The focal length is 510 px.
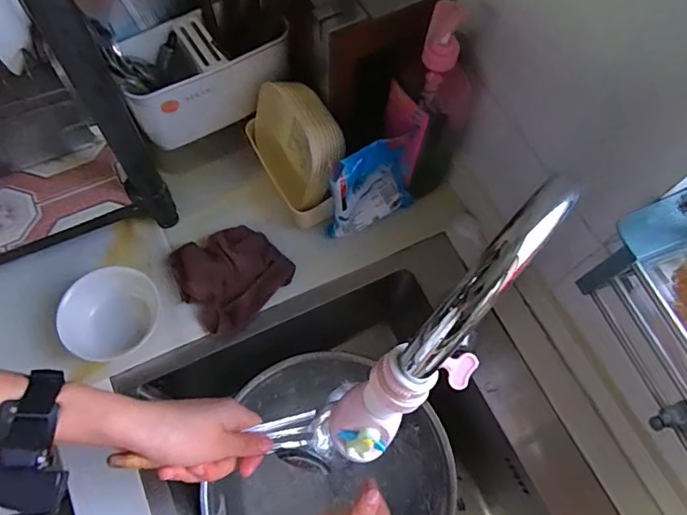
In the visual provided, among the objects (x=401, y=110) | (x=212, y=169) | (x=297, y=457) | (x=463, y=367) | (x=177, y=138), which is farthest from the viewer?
(x=212, y=169)

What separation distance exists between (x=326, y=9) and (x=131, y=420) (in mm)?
422

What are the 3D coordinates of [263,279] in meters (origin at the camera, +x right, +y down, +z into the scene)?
(-0.097, 0.027, 0.622)

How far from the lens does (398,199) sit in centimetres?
67.5

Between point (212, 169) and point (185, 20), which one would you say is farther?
point (212, 169)

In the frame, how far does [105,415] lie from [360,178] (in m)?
0.365

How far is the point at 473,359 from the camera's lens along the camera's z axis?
1.119 ft

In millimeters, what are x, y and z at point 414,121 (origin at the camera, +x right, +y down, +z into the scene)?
(78, -149, 564)

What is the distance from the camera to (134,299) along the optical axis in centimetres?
60.5

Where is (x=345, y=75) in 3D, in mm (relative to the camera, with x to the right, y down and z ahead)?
(2, -202, 568)

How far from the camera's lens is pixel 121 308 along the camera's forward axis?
60.2 cm

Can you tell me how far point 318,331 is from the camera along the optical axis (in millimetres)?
675

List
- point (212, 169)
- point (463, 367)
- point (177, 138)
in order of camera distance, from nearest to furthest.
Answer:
point (463, 367), point (177, 138), point (212, 169)

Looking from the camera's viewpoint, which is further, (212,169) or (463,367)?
(212,169)

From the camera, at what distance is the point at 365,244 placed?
68.0cm

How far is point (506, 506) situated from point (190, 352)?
0.478m

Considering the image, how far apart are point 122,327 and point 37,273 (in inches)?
5.14

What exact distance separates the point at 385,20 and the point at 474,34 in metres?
0.106

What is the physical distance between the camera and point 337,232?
0.655 m

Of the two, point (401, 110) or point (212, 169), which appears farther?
point (212, 169)

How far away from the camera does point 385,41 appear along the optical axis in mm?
540

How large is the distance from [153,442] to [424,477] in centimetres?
39.3

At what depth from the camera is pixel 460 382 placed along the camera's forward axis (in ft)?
1.121
